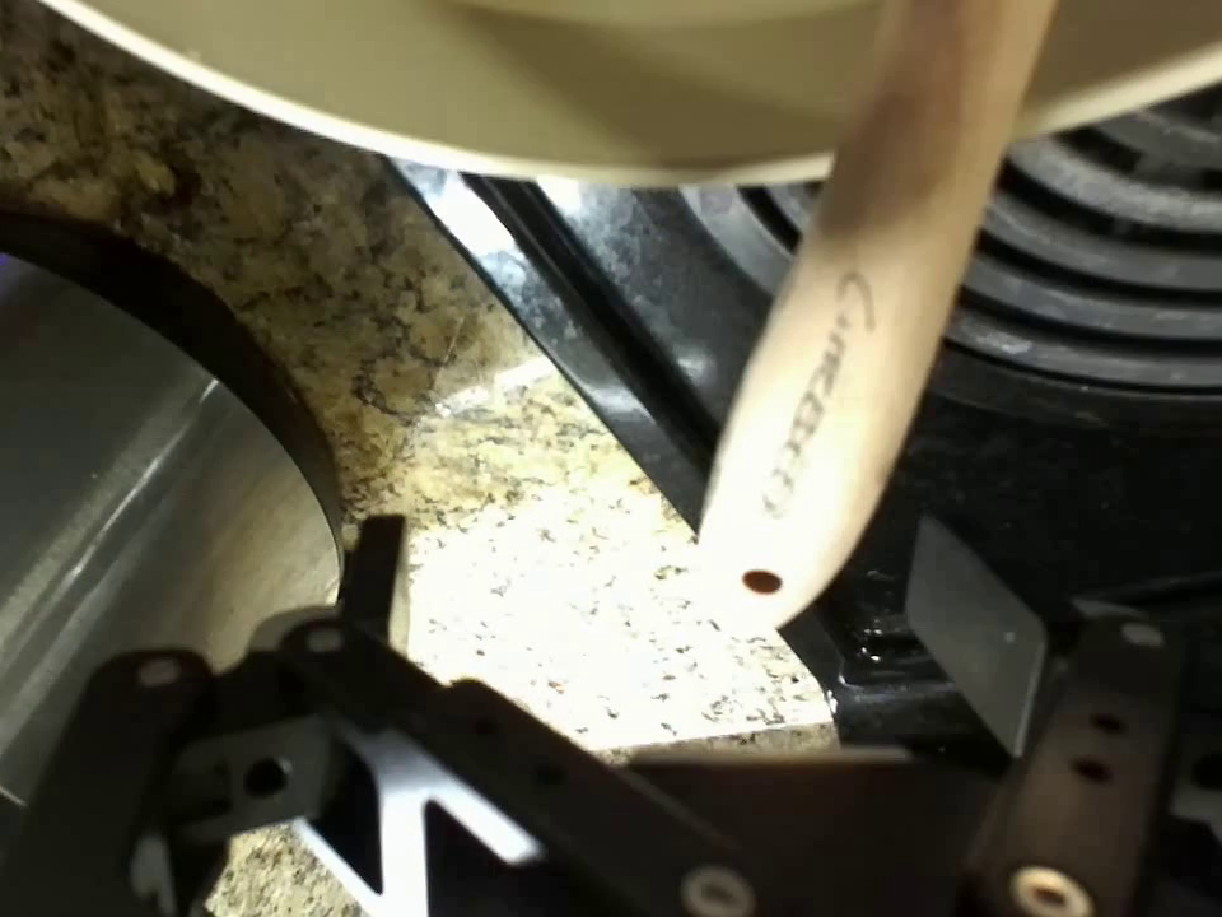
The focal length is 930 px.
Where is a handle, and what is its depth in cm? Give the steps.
Location: (835, 373)
Edges: (793, 265), (946, 324)
Span in pixels = √((946 - 793)² + (324 - 265)²) = 164 px
Actual span ≈ 1.8 cm
Depth = focal length · actual span / span in pixels = 930 · 1.8 / 164 = 10.2 cm
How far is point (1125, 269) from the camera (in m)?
0.174
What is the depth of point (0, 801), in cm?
21.8
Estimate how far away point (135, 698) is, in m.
0.102
